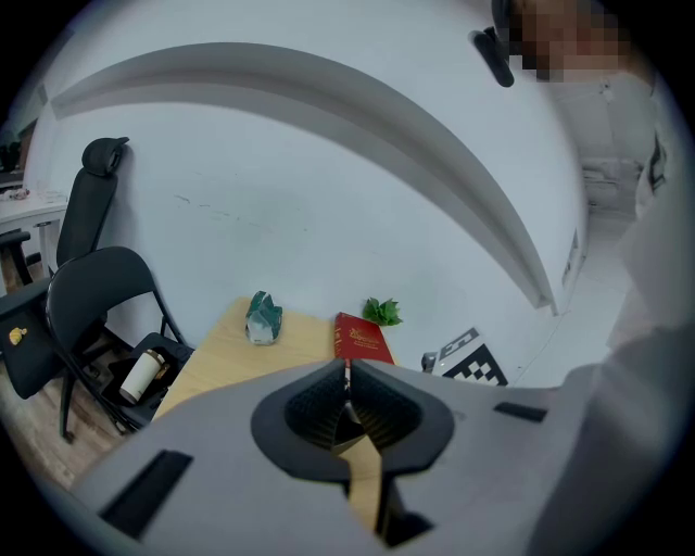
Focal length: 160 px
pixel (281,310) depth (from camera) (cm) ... 51.5
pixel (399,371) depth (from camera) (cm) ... 8.2
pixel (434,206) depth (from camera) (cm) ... 56.6
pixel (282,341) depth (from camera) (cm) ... 43.1
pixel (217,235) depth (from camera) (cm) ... 45.8
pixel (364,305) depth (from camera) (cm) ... 65.3
